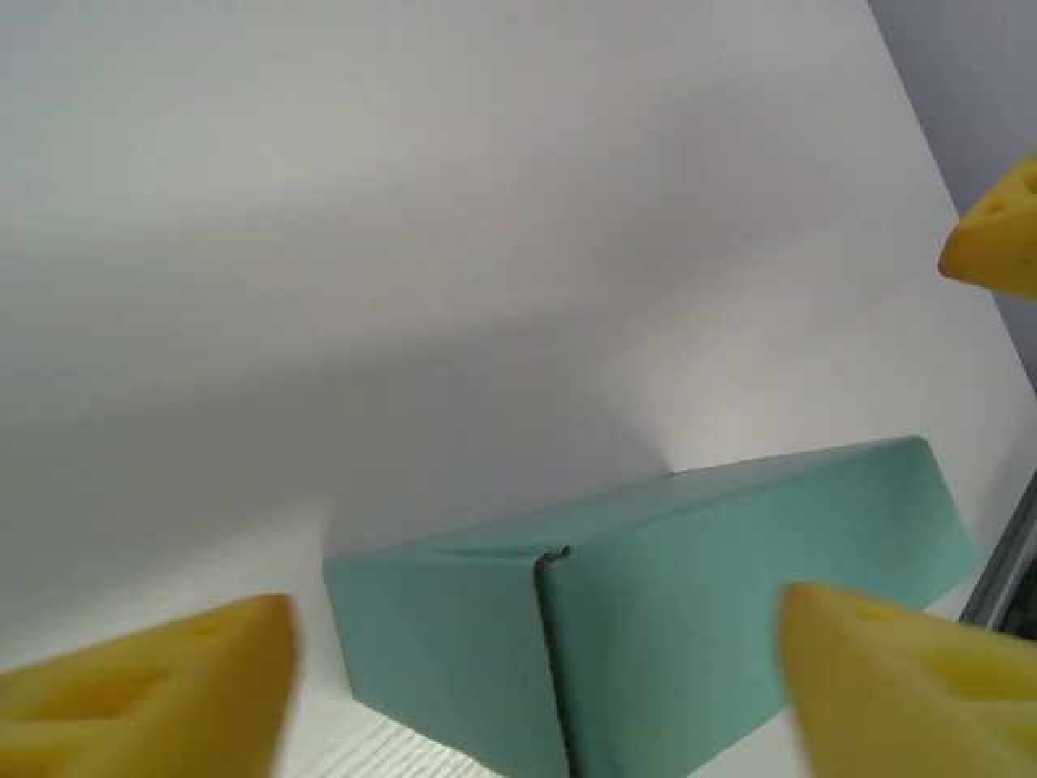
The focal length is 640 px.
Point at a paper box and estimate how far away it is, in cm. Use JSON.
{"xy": [585, 639], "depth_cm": 10.1}
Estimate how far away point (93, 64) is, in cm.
17.3
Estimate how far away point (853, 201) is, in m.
0.447
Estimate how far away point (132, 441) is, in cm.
16.0
